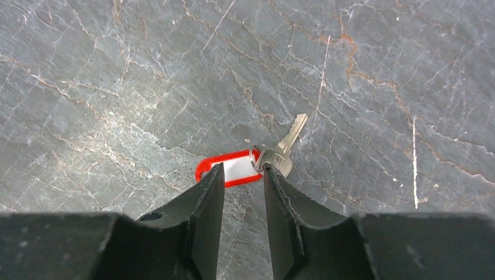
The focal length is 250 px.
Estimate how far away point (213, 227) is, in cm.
10.2
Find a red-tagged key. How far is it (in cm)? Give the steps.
Location: (241, 174)
Opposite edges: (224, 155), (231, 186)
Size in pixels = sqrt((231 - 224)^2 + (186 - 155)^2) = 32 px
Physical size ≈ 2.1 cm
Depth = focal length * physical size / size in pixels = 250 * 2.1 / 32 = 16.4 cm
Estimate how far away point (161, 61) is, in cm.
16.8
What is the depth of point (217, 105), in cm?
17.2
